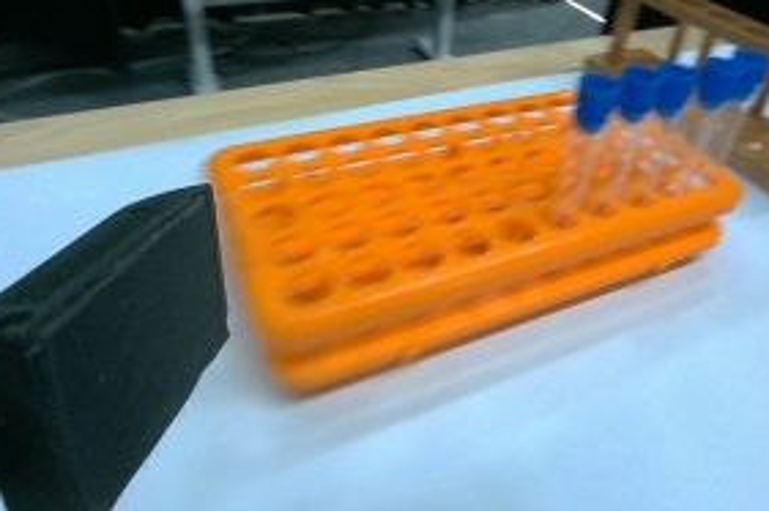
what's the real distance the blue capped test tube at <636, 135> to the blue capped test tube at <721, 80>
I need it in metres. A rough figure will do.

~0.04 m

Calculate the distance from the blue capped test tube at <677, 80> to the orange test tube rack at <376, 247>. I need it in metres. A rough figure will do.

~0.14 m

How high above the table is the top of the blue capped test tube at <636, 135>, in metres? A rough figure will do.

~0.12 m

